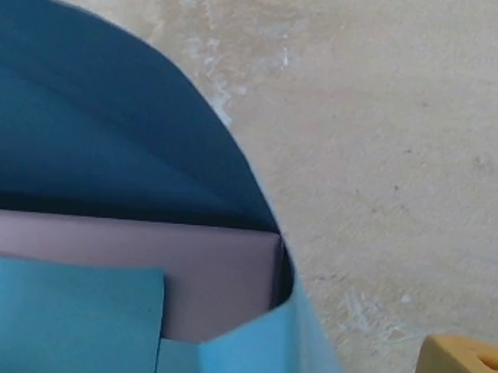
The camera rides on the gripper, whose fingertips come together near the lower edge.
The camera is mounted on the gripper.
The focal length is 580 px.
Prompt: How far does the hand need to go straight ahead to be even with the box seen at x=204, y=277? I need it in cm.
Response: Roughly 1.8 cm.

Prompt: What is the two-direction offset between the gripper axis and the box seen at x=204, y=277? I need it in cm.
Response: Left 0.0 cm; up 0.3 cm.

